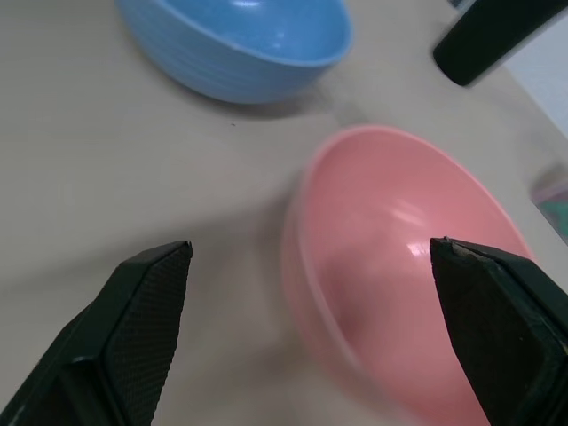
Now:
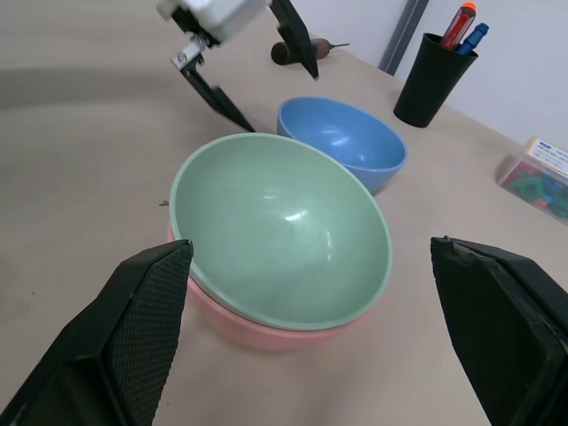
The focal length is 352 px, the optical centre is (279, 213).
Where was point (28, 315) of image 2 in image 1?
out of view
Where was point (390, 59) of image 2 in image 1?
out of view
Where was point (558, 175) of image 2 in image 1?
out of view
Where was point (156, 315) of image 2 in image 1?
on the gripper
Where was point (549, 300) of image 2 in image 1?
on the gripper
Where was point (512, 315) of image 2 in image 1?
on the gripper
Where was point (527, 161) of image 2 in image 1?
out of view
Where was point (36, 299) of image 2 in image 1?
out of view
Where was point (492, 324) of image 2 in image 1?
on the gripper
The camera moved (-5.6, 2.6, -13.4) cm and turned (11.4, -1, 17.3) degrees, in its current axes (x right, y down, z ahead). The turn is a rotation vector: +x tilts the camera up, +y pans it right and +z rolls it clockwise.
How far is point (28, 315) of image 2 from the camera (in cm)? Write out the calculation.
Same point in image 1: out of view, so can't triangulate
Estimated depth: about 19.8 cm
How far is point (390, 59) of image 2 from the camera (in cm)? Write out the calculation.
Same point in image 1: out of view, so can't triangulate
Estimated depth: about 80.6 cm
